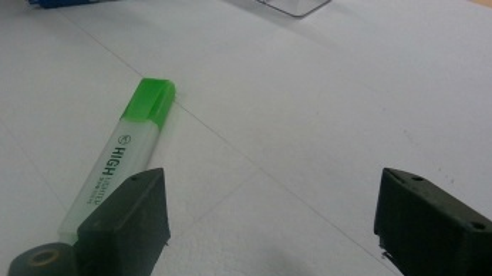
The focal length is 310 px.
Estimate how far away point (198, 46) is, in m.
0.252
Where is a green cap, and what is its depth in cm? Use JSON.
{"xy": [151, 101], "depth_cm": 19.0}
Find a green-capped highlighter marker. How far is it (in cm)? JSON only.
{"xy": [124, 158], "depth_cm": 16.3}
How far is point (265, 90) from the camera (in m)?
0.220
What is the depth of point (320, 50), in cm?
25.0
